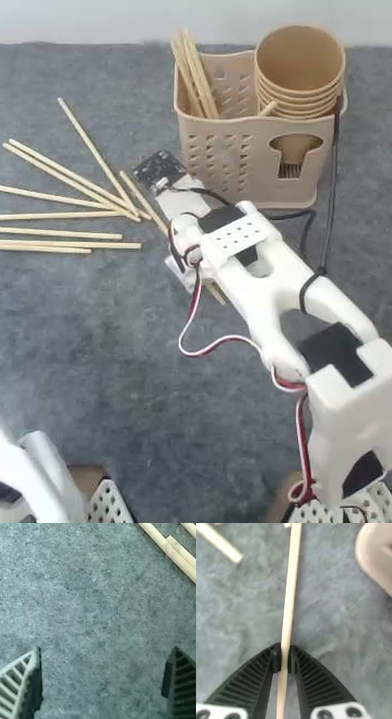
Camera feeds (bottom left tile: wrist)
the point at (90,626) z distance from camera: 18.8cm
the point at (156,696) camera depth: 18.5cm
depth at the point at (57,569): 19.2cm
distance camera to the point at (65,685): 17.9cm
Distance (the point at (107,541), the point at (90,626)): 5.2cm
